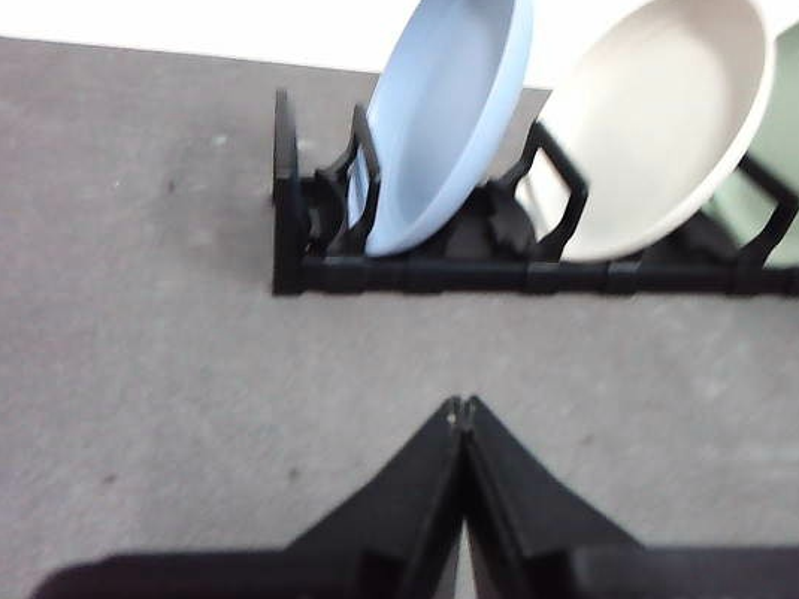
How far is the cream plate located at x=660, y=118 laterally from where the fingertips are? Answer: 13.5cm to the right or so.
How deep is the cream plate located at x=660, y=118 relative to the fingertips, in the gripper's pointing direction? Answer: About 37.0cm.
